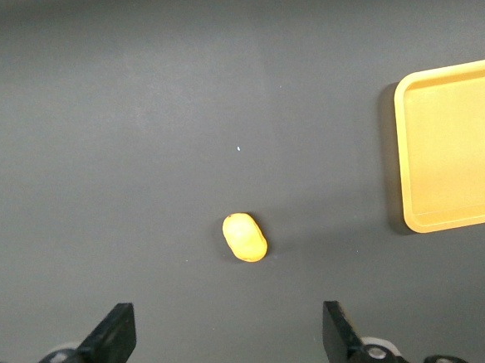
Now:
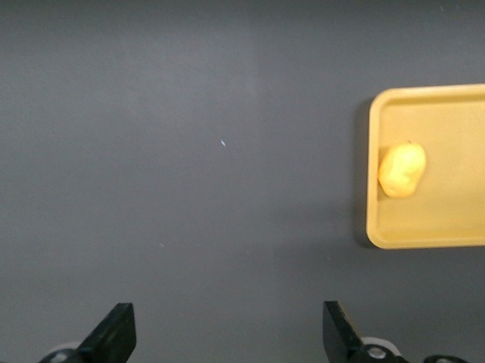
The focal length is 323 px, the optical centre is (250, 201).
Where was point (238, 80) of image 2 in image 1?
[251, 82]
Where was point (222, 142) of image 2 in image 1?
[238, 148]
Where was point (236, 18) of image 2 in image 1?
[240, 19]
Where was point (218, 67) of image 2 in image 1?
[228, 71]
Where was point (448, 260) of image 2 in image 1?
out of view
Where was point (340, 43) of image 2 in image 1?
[350, 30]
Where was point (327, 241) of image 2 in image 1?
[362, 235]
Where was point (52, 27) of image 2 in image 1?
[51, 53]
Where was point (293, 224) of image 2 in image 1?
[325, 222]
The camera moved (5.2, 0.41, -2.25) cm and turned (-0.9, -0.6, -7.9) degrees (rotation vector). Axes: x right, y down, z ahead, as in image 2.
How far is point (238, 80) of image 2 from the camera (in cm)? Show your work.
In image 1: (251, 82)
Lens distortion: small
Without the rotation = (251, 82) rotated by (0.9, 0.6, 7.9) degrees = (271, 78)
Shift in x = 271 - 238 = 33 px
Pixels from centre = 271 - 250 = 21 px
Depth = (focal length * move right - pixels from centre * move ahead) / shift = (323 * 5.2 - 21 * (-2.25)) / 33 = (1679.6 - (-47.25)) / 33 = 1726.85 / 33 = 52.3 cm
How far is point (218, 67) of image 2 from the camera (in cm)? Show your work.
In image 1: (228, 71)
Lens distortion: small
Without the rotation = (228, 71) rotated by (0.9, 0.6, 7.9) degrees = (250, 64)
Shift in x = 250 - 218 = 32 px
Pixels from centre = 250 - 250 = 0 px
Depth = (focal length * move right - pixels from centre * move ahead) / shift = (323 * 5.2 - 0 * (-2.25)) / 32 = (1679.6 - 0) / 32 = 1679.6 / 32 = 52.5 cm
